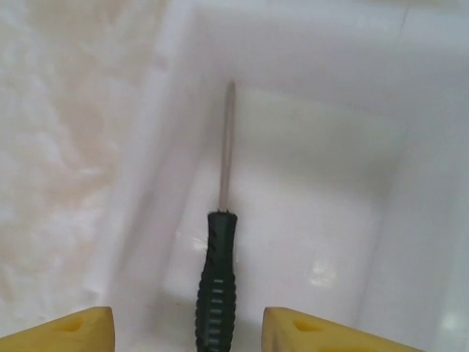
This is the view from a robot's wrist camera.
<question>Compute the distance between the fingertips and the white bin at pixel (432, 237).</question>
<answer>Estimated at 9.2 cm.</answer>
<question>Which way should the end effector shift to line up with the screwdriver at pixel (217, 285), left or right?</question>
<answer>Right.</answer>
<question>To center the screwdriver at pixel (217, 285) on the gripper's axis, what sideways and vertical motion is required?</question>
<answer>Go 1.5 cm right and 5.3 cm down.</answer>
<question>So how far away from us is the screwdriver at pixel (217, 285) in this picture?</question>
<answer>Estimated at 18.5 cm.</answer>
